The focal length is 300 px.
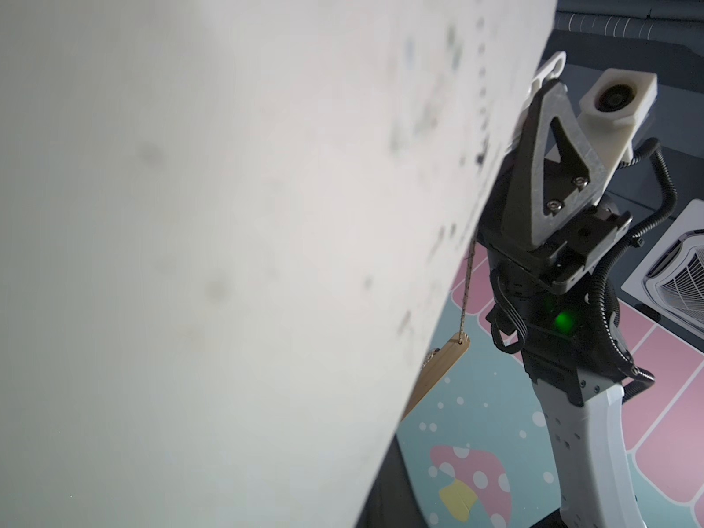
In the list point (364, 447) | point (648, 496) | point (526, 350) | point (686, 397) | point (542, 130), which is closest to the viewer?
point (364, 447)

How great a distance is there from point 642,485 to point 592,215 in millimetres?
767

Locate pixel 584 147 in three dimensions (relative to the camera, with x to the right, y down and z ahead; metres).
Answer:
(0.126, -0.059, 0.152)

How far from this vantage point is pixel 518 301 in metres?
0.235

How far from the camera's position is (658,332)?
2.292 ft

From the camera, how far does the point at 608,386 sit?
9.38 inches

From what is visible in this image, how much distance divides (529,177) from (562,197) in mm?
22

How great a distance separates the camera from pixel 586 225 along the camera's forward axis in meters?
0.165

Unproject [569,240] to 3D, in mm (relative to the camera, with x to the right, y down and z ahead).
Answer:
(125, -13, 163)

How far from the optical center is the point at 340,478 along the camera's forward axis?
6.8 cm

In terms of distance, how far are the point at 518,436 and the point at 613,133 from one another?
734mm

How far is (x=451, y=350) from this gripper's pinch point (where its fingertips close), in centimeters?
38.0

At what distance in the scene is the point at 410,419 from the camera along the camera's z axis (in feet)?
2.627

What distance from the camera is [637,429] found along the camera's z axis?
63.1cm

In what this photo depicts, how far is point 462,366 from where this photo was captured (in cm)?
82.0

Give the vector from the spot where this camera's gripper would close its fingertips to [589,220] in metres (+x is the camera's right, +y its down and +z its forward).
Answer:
(0.134, -0.072, 0.069)

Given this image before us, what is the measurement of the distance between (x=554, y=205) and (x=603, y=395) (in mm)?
184

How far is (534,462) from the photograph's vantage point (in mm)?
669

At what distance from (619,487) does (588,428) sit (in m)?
0.085

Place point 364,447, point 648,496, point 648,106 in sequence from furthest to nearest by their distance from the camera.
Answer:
point 648,496
point 648,106
point 364,447

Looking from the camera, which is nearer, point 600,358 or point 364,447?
point 364,447

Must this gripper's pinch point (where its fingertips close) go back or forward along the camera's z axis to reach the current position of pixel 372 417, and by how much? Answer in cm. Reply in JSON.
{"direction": "back", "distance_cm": 2.1}

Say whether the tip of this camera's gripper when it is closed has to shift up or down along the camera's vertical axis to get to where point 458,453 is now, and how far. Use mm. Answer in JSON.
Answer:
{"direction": "down", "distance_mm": 388}

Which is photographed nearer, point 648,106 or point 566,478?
point 648,106

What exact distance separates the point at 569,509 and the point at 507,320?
0.209 meters

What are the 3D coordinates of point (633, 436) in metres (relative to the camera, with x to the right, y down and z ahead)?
(0.617, 0.352, 0.628)

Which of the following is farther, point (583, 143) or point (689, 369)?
point (689, 369)
